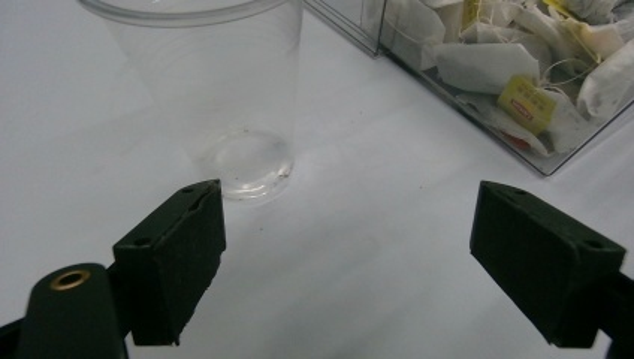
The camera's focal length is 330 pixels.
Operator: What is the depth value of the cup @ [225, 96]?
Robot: 101 millimeters
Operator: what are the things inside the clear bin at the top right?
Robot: tea bags
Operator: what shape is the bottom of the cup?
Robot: round, like a circle
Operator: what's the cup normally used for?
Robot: it's used for holding drinks.
